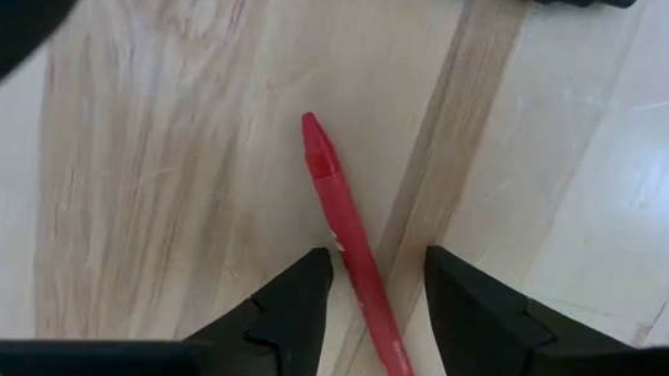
How far into the scene is the red crayon at <351, 269>, counting from the camera, in mm? A rough figure will do. Leave out the unit. 89
Tell me how far into the scene the point at <333, 229> sits, measured from the camera. Use mm. A rough figure will do. Leave out the unit. 86
Roughly how far is the point at <460, 283> from the point at <333, 229> in the actual scene, in mm? A rough figure will do. Leave out the unit. 29
Along the viewing direction, how far away is the point at <4, 79>, in mm? A rough figure will do. Leave out the unit. 78
